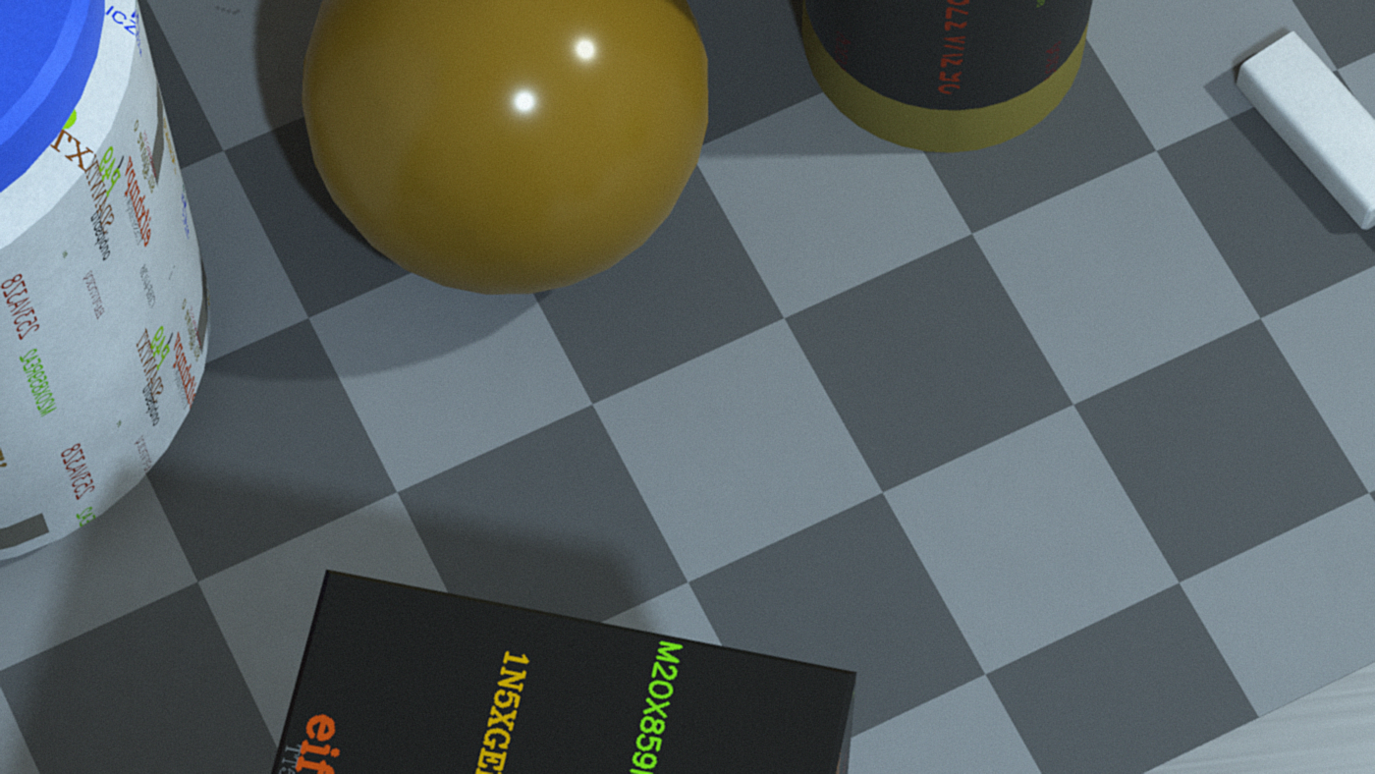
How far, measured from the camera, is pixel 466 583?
2.159ft

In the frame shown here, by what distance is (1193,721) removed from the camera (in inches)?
25.48

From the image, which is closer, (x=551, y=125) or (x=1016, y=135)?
(x=551, y=125)

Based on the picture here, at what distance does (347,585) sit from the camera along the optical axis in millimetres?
501

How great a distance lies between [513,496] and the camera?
665mm

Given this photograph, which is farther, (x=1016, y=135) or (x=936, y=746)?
(x=1016, y=135)

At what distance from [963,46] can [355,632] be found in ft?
0.662

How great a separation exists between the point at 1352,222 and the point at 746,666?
0.743ft

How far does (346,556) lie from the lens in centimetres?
66.0

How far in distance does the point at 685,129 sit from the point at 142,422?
0.099 metres

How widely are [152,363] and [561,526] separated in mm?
74

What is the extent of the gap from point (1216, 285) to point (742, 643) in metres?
0.104

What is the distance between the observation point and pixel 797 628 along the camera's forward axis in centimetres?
65.4

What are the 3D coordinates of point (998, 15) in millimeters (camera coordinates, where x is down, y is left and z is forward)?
(-60, -50, 651)

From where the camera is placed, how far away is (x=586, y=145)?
0.631 m

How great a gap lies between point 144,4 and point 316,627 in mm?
234

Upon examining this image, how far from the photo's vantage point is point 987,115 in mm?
682

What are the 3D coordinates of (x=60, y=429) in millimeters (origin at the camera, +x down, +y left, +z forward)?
(7, 98, 625)

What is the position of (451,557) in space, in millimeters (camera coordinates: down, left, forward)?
(28, 39, 660)

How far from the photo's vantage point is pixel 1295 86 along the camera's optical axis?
0.687 metres
